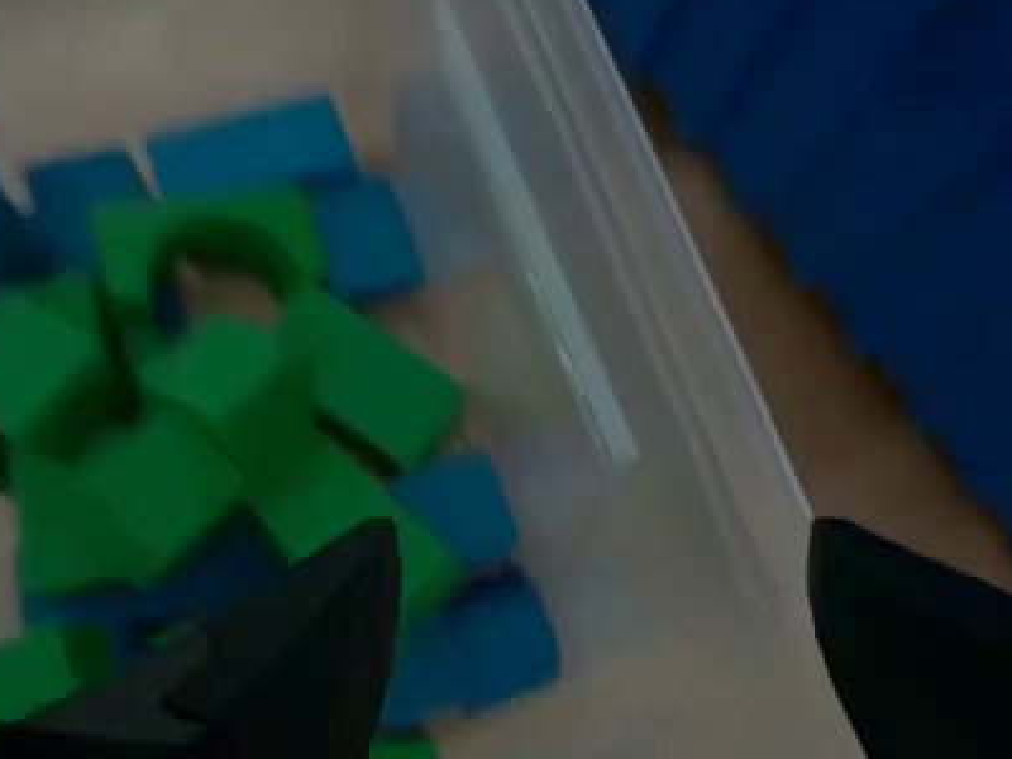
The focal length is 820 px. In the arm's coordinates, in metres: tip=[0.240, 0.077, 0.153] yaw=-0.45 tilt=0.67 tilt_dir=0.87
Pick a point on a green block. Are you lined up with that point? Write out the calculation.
Green block: at (388, 395)
Where the gripper would land, going straight down: (486, 611)
Gap right in the picture ≈ -0.031 m
Gap up in the picture ≈ 0.059 m
Picture right, in the arm's axes = (cos(yaw), sin(yaw)) = (cos(-0.45), sin(-0.45)) = (0.900, -0.435)
Picture up, in the arm's axes = (-sin(yaw), cos(yaw)) = (0.435, 0.900)
Move = gap right * picture right + gap up * picture up = -0.031 * (0.900, -0.435) + 0.059 * (0.435, 0.900) = (-0.002, 0.067) m
New position = tip + move = (0.240, 0.077) + (-0.002, 0.067) = (0.238, 0.144) m
Length of the move = sqrt((-0.002)^2 + 0.067^2) = 0.067 m
Lined up (within 0.02 m)? 0.067 >= 0.02, so no
